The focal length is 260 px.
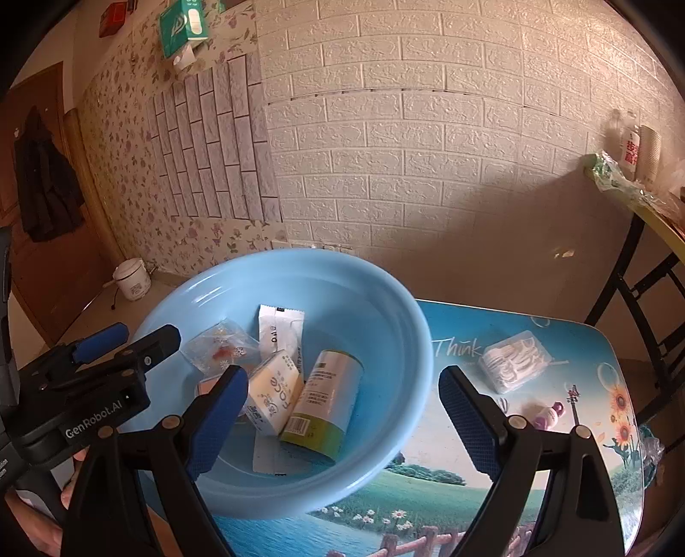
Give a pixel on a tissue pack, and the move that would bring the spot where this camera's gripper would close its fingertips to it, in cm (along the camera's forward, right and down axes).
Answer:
(274,392), offset (6.0, -5.5, 4.0)

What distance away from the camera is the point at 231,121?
65.3 cm

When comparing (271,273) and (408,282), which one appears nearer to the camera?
(271,273)

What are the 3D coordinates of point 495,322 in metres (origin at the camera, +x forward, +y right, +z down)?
(0.303, 0.200, 0.038)

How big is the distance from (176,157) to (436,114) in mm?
965

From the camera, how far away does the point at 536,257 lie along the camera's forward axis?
0.609 m

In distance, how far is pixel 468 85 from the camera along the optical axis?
410mm

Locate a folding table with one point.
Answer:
[659,214]

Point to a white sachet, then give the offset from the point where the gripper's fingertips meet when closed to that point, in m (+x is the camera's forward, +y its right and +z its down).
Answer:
(281, 327), offset (0.149, -0.069, 0.000)

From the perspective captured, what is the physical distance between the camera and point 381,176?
0.647 metres

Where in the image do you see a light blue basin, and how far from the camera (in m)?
(410, 338), 0.180 m

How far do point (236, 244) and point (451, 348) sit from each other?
0.960m

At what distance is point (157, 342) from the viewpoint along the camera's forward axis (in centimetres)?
12.7

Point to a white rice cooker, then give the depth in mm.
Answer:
(132,279), 1242 mm

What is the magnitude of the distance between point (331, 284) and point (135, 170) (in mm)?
1396

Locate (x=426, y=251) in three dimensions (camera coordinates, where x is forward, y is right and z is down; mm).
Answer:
(741, 246, -127)

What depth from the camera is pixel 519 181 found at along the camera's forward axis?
0.509m

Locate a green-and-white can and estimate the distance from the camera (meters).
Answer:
[327,400], 0.191 meters

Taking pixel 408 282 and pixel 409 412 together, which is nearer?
pixel 409 412

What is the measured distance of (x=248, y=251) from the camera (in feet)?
3.294

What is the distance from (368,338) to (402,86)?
1.949ft

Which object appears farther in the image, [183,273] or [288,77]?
[183,273]

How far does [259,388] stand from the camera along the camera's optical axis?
0.180 metres
